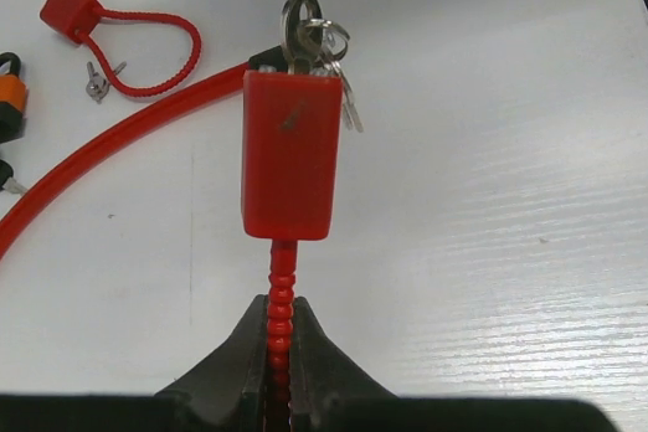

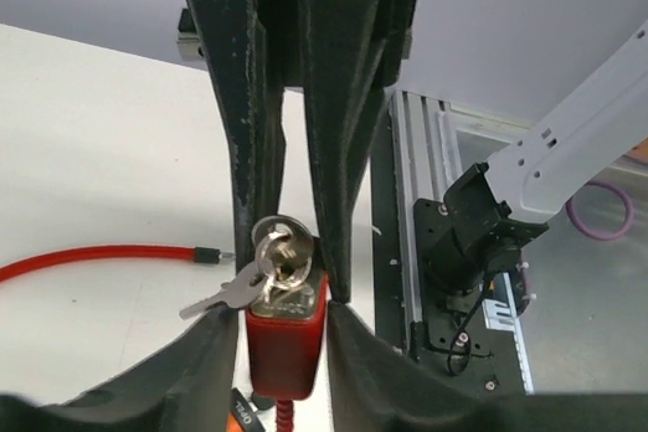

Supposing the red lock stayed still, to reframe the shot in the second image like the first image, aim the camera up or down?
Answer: down
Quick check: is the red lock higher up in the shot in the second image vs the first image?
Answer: no
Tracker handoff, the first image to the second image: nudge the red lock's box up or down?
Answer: down
